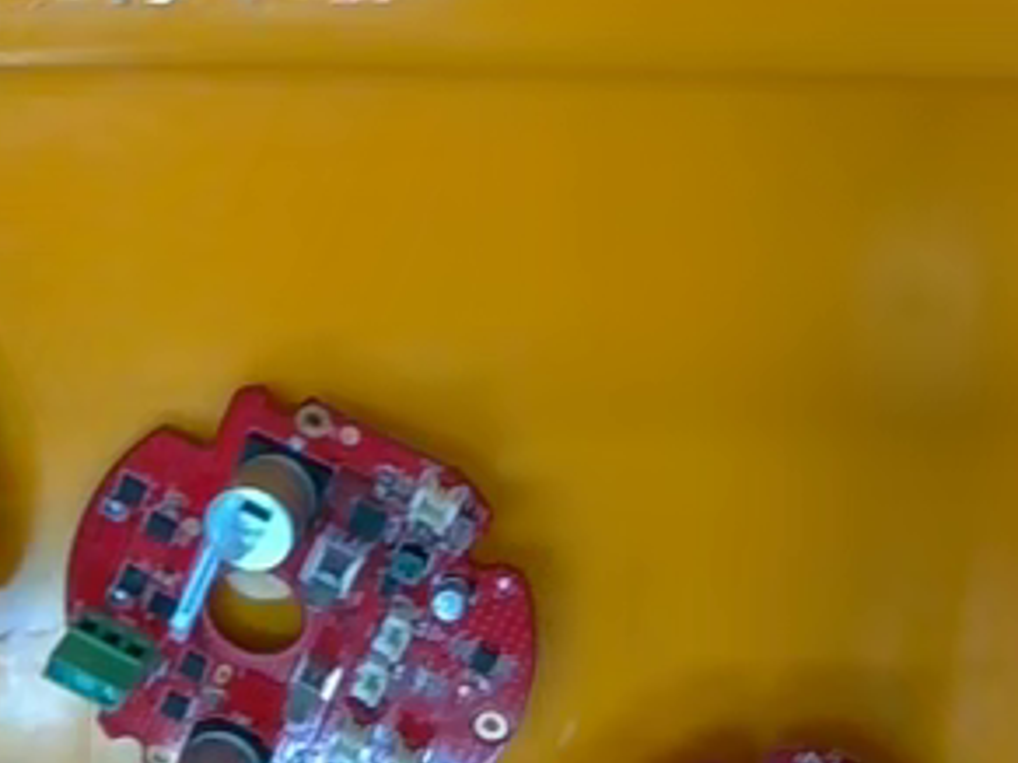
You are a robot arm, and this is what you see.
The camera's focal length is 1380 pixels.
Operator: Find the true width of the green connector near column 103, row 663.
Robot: 0.6 in
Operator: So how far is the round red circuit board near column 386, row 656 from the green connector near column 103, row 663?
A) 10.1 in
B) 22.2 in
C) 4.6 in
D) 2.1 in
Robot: D)
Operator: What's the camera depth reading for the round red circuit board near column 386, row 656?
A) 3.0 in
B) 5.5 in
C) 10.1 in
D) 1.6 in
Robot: C)
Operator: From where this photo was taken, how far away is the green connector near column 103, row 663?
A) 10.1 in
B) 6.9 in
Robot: A)
